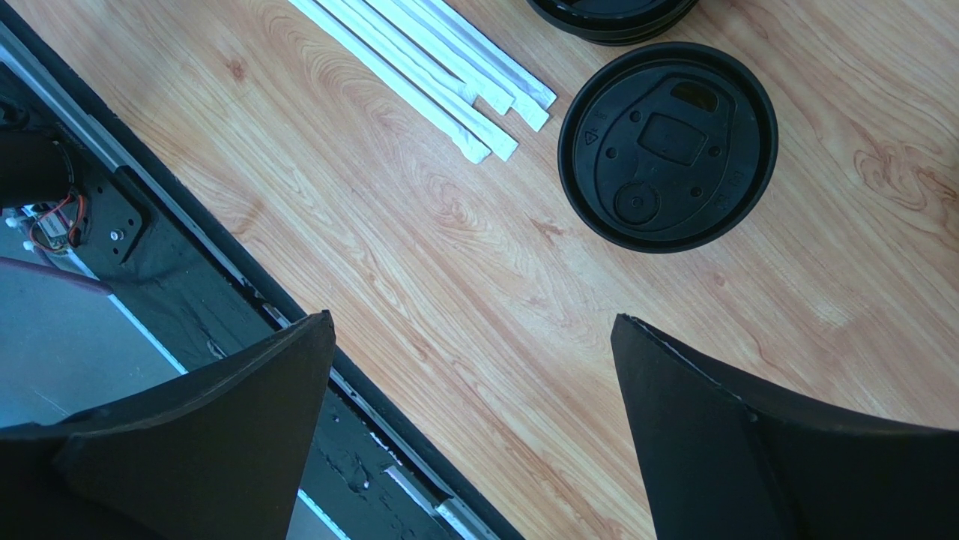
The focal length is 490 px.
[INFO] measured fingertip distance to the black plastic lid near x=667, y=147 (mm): 116
